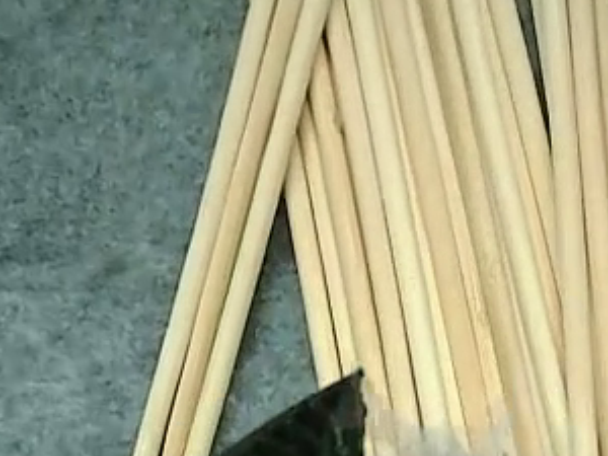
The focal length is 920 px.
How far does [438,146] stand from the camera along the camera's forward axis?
19.0 cm

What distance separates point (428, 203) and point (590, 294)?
0.039 meters

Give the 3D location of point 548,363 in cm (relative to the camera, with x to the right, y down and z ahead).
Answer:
(5.0, 2.8, 18.5)

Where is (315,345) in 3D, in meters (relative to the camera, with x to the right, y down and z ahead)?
(0.002, 0.025, 0.198)

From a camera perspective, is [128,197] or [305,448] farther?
[128,197]

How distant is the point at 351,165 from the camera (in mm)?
194

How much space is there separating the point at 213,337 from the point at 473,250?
0.195 ft

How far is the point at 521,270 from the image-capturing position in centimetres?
18.6

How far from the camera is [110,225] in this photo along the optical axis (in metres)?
0.213

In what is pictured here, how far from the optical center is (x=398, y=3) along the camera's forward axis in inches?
7.49

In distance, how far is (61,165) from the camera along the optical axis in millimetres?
215

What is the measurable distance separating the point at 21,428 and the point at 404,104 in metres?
0.113

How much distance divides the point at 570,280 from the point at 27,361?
123 millimetres

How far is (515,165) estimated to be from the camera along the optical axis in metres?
0.186

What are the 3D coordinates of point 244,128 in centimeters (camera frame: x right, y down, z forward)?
(-1.2, -2.1, 19.7)

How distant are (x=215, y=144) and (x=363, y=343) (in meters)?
0.053

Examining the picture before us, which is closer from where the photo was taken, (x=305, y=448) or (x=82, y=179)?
(x=305, y=448)

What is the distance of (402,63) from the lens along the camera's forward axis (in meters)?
0.190

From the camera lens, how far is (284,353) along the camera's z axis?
8.04 inches

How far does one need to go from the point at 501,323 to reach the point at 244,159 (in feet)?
0.209
